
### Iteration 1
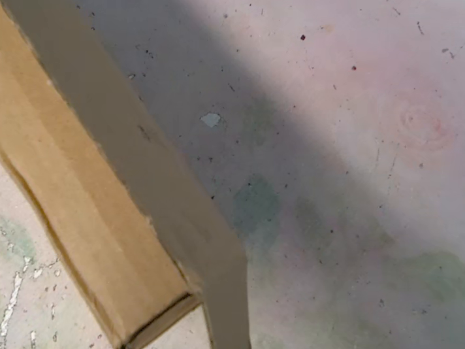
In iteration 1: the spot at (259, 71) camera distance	31 cm

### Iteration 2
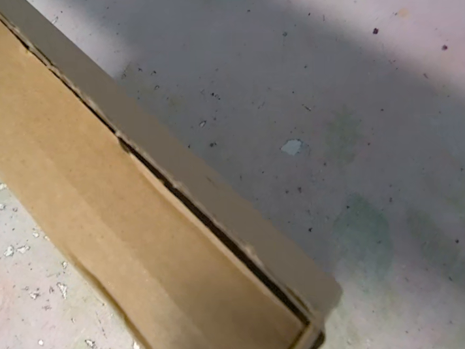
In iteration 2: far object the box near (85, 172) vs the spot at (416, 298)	The spot at (416, 298)

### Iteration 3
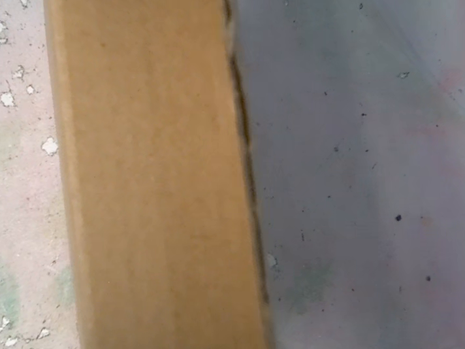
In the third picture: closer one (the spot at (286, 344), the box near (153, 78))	The box near (153, 78)
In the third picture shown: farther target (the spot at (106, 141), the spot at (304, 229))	The spot at (304, 229)
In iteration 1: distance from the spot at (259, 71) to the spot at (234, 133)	5 cm
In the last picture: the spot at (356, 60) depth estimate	27 cm
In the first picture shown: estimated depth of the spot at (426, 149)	31 cm
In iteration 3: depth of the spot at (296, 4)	26 cm
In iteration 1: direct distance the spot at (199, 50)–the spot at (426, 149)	16 cm
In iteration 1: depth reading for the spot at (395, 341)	28 cm
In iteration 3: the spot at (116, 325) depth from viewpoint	9 cm
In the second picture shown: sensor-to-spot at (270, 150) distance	29 cm
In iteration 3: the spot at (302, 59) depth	26 cm
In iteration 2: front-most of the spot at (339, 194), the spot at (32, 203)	The spot at (32, 203)
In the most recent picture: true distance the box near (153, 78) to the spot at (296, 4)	20 cm
